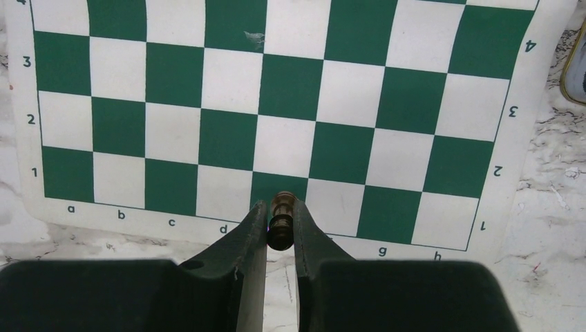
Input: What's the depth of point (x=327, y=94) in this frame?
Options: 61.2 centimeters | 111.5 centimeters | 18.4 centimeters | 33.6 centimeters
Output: 18.4 centimeters
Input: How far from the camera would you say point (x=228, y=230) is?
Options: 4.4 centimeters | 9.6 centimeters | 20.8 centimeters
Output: 20.8 centimeters
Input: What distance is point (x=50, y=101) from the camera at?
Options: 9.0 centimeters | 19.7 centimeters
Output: 19.7 centimeters
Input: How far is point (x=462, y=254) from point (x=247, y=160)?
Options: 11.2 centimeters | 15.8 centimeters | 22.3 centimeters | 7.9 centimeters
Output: 15.8 centimeters
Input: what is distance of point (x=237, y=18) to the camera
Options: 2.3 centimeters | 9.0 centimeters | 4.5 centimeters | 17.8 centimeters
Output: 17.8 centimeters
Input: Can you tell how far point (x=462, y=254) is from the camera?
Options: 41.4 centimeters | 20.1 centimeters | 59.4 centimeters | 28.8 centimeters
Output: 20.1 centimeters
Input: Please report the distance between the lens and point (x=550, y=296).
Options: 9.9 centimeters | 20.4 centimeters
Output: 20.4 centimeters
